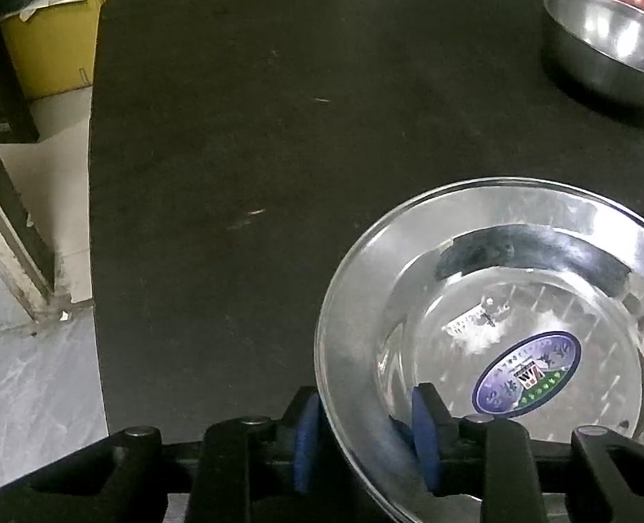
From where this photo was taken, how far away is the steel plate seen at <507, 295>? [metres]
0.199
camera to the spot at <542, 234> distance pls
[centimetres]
20.1
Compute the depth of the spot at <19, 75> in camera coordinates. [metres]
1.391
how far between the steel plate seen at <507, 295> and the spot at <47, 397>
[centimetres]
103.6
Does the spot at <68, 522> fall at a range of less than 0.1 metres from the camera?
yes
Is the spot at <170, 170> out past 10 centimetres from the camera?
yes
